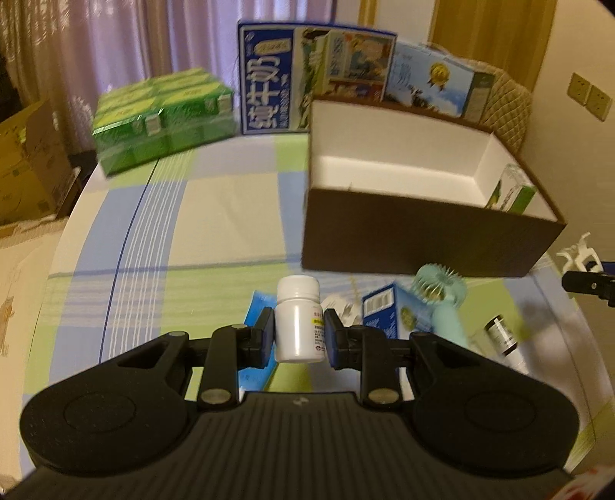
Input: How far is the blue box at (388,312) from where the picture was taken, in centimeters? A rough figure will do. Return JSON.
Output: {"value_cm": 23}
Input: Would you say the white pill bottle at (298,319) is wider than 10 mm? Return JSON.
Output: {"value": true}
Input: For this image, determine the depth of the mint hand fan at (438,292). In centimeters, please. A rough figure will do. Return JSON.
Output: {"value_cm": 27}
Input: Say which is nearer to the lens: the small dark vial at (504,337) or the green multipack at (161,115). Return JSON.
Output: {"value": "small dark vial"}
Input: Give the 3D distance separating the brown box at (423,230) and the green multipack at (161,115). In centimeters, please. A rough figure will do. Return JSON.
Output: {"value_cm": 43}
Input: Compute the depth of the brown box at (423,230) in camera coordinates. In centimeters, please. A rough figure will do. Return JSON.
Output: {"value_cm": 27}
